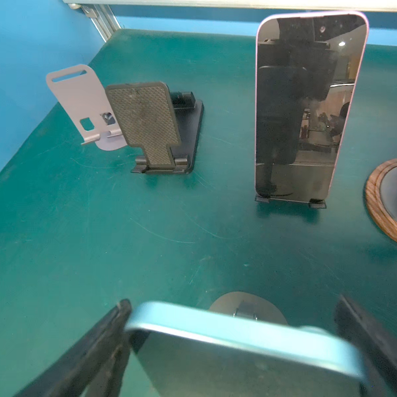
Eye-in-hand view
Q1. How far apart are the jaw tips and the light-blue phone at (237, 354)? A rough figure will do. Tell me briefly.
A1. The gap from the gripper tips to the light-blue phone at (237, 354) is around 3 centimeters.

